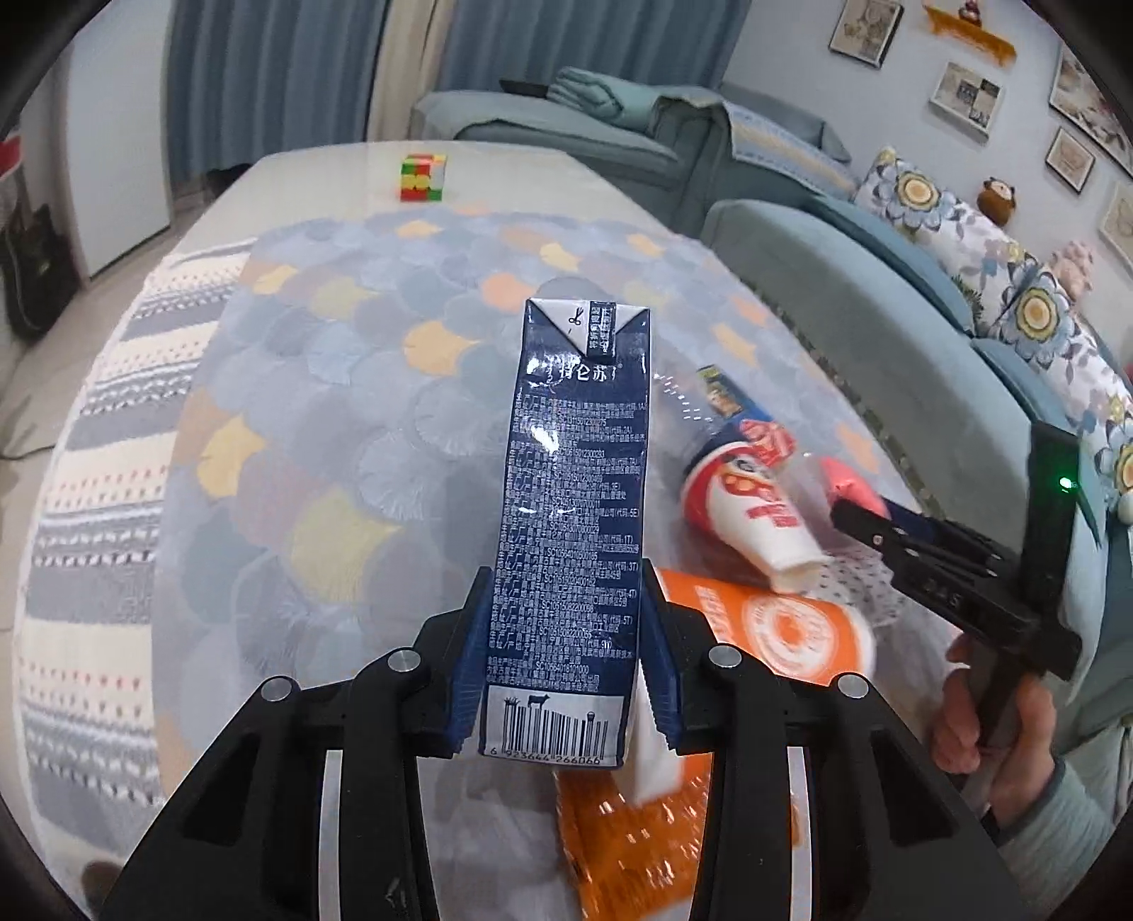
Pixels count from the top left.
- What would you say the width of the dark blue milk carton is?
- About 0.035m
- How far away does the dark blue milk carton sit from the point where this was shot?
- About 0.107m
